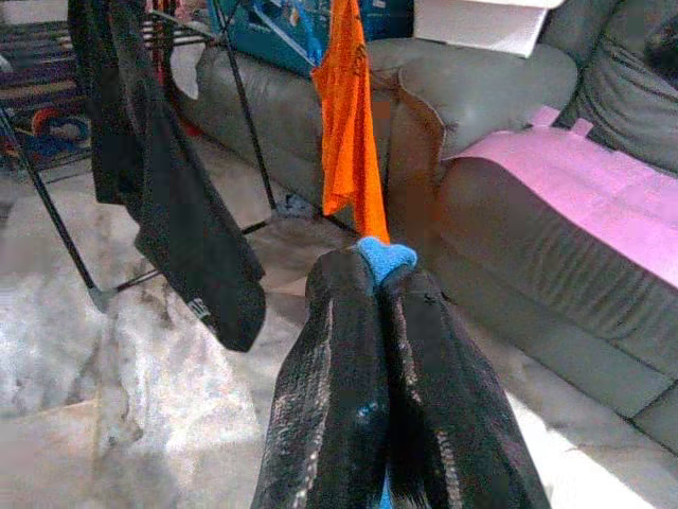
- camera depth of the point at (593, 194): 78.4 cm
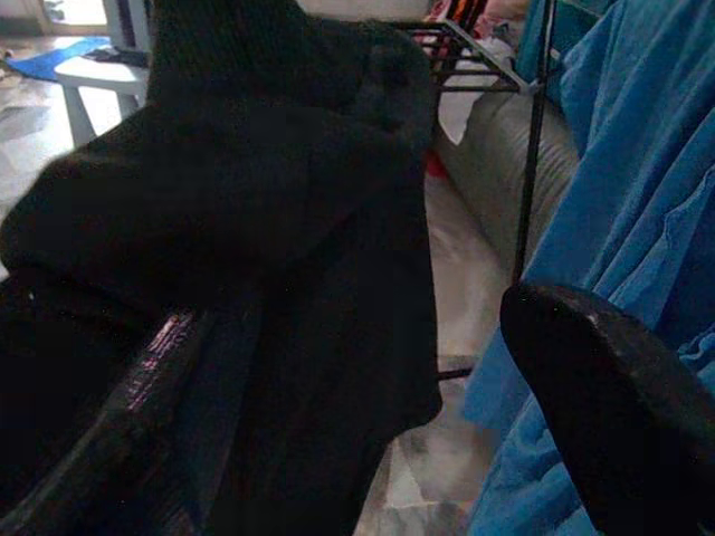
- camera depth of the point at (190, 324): 6.9 cm
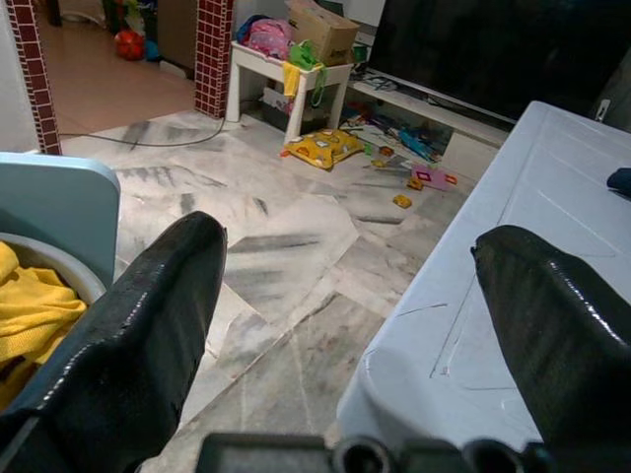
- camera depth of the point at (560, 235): 32.7 cm
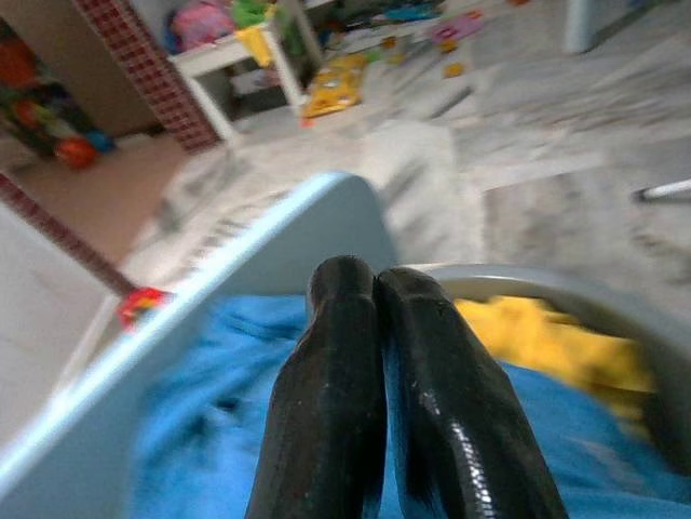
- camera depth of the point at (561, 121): 120.2 cm
